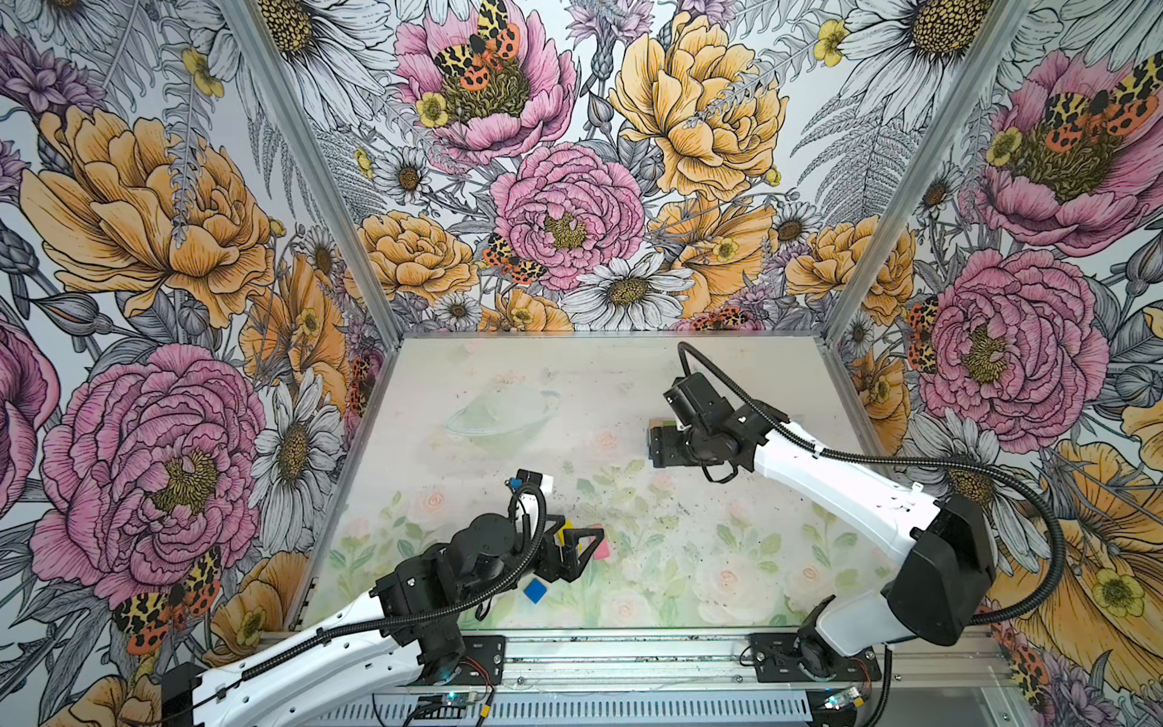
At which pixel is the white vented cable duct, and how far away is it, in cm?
(571, 710), 71.8 cm
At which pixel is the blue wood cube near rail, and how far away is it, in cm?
(535, 590), 82.1 cm
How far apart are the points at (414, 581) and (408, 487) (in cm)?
44.5
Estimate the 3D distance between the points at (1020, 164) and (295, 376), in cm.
128.7
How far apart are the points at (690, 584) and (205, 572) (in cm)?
76.5
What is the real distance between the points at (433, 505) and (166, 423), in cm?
44.6
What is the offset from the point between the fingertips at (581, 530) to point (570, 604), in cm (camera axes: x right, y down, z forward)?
-2.2, 16.3, 9.6
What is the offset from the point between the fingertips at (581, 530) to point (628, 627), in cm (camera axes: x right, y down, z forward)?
7.8, 19.1, 7.4
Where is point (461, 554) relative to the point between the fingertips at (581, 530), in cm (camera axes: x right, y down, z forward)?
-13.0, -3.9, -19.9
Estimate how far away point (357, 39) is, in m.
0.77
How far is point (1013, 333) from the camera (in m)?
0.74
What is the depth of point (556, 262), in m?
1.11
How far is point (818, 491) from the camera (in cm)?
51.4
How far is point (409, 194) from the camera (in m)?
0.97
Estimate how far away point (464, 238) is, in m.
1.06
